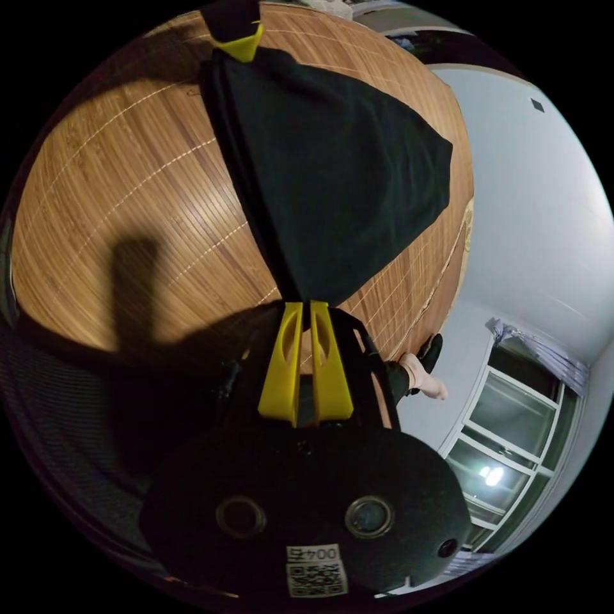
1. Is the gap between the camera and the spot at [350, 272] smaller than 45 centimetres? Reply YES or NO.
YES
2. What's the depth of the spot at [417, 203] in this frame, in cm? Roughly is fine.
31 centimetres
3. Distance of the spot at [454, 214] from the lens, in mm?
573 millimetres
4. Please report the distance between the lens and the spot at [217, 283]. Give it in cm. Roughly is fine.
15 centimetres
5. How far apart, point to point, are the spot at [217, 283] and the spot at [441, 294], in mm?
1034 millimetres
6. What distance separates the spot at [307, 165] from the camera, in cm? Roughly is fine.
15 centimetres
